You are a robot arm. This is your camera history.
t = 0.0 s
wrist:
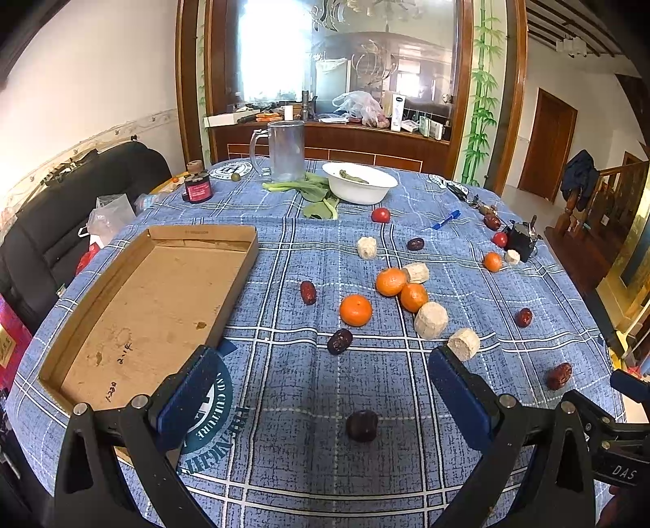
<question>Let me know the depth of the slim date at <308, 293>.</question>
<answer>around 10.7 inches</answer>
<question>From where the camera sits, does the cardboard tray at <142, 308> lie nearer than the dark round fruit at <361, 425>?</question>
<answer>no</answer>
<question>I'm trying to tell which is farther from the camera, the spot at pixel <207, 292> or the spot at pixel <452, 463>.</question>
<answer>the spot at pixel <207, 292></answer>
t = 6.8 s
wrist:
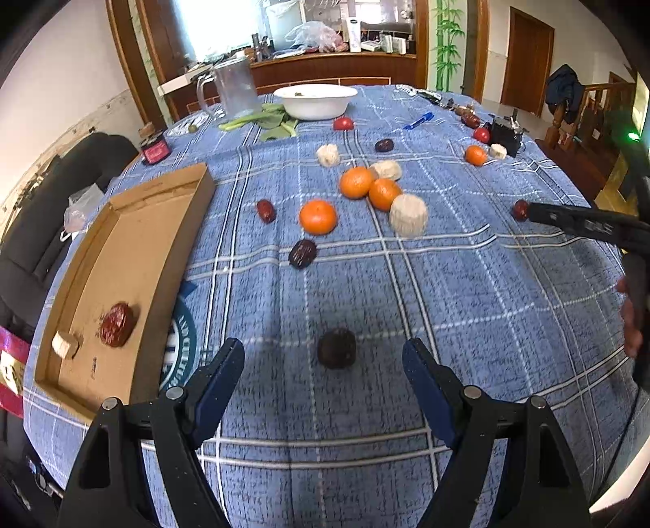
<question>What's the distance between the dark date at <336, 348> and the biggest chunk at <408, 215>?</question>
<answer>around 4.8 inches</answer>
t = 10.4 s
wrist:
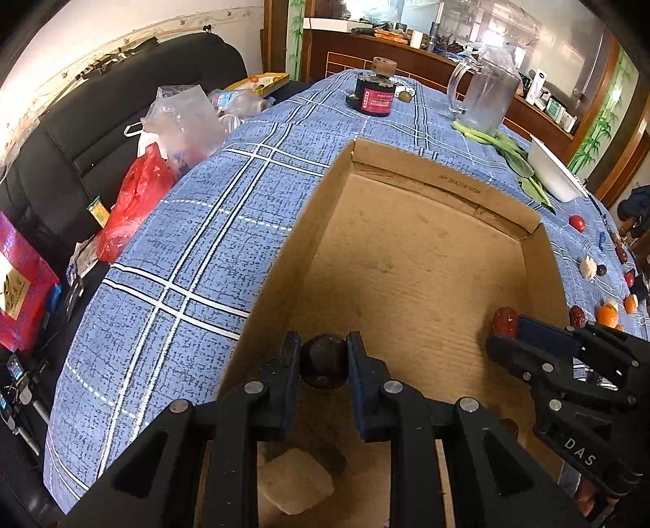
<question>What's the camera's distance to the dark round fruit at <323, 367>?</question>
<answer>around 4.2 inches</answer>
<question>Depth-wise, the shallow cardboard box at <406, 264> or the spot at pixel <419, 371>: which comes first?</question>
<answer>the spot at pixel <419, 371></answer>
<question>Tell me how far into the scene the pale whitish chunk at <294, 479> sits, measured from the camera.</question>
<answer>around 3.7 inches</answer>
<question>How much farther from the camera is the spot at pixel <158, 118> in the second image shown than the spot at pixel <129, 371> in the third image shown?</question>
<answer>37.7 inches</answer>
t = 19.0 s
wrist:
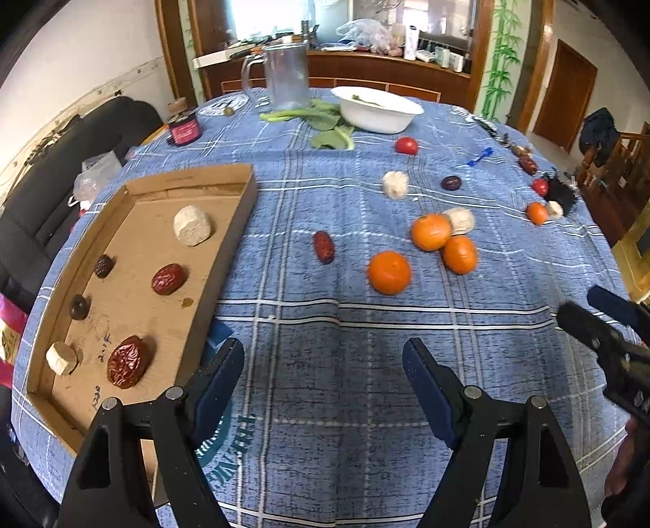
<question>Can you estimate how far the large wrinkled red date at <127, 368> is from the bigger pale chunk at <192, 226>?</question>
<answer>around 5.2 inches</answer>
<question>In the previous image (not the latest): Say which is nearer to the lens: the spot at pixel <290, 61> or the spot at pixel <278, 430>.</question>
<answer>the spot at pixel <278, 430></answer>
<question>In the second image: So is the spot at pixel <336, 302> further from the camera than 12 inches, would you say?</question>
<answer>no</answer>
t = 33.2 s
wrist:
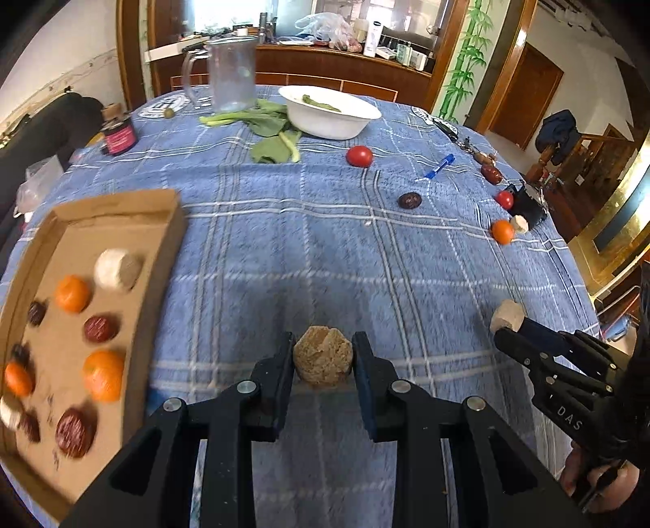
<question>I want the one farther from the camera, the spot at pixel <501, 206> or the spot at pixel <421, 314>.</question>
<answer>the spot at pixel <501, 206></answer>
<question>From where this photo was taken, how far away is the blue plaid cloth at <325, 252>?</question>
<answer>around 8.2 inches</answer>
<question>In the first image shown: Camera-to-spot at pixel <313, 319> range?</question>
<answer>around 10.1 inches</answer>
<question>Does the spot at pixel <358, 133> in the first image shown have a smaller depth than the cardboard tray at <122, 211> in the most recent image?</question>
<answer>no</answer>
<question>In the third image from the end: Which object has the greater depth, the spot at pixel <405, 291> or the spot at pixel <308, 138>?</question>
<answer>the spot at pixel <308, 138></answer>
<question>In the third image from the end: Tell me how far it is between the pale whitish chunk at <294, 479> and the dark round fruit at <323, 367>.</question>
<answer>around 2.6 inches</answer>
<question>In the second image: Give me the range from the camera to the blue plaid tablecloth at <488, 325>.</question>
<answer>around 6.1 inches</answer>
